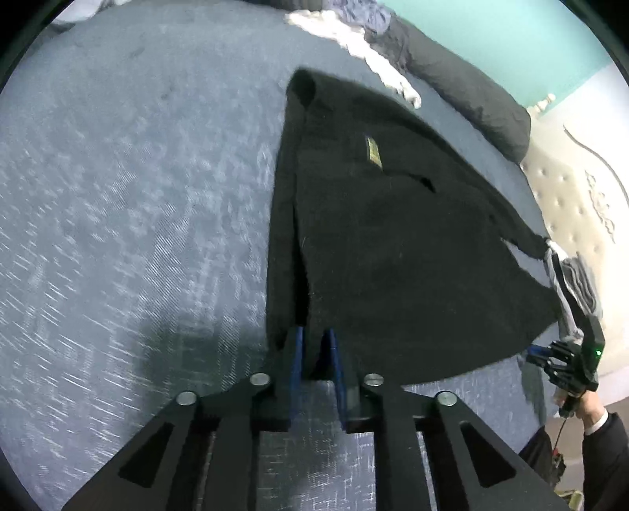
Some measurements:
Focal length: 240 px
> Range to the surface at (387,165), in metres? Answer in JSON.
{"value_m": 0.236}
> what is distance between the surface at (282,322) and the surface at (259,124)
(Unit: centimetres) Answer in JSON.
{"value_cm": 17.9}
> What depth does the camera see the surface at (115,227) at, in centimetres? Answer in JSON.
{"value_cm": 11.4}
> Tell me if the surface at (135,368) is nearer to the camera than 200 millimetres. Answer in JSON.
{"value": true}
